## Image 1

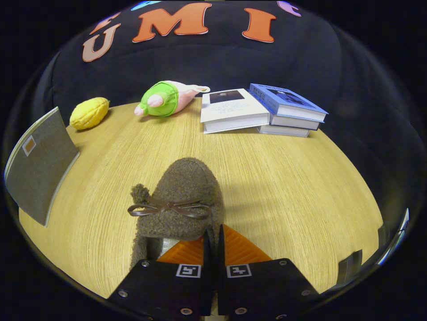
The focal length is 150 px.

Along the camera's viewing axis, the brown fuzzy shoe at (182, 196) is 5.7 inches out.
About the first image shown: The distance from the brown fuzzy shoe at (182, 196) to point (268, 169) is 7.4 inches.
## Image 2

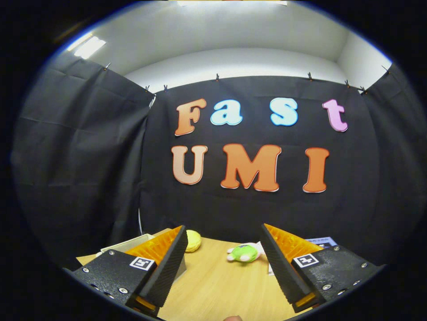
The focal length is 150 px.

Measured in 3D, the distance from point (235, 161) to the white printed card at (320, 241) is 28.5 inches.
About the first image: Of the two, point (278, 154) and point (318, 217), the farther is point (278, 154).
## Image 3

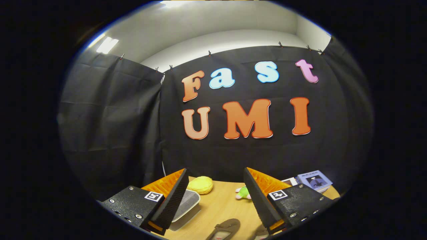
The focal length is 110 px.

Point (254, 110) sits 29.6 inches from the camera.
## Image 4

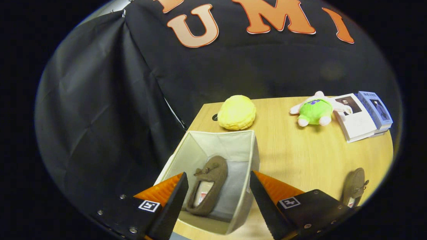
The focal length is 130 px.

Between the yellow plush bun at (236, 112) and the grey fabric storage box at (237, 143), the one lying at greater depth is the yellow plush bun.
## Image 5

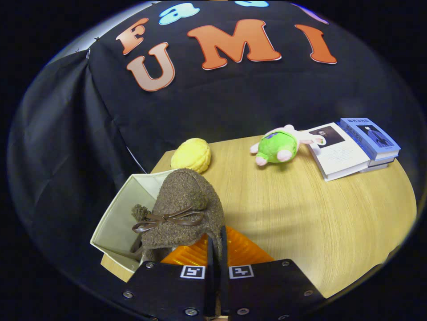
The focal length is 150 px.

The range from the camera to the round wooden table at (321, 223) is 9.5 inches.
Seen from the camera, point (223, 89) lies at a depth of 23.4 inches.
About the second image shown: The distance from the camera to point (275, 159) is 31.9 inches.
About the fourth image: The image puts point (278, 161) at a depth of 13.5 inches.
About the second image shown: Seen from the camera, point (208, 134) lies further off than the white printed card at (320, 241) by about 22.9 inches.
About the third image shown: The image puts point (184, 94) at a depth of 41.6 inches.
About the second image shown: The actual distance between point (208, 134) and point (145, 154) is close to 23.9 inches.
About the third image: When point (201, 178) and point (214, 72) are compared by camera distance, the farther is point (214, 72).
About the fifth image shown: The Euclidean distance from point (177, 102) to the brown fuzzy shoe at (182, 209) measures 27.9 inches.
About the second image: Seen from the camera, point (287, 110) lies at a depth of 32.7 inches.
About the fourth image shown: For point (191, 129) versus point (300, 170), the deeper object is point (191, 129).
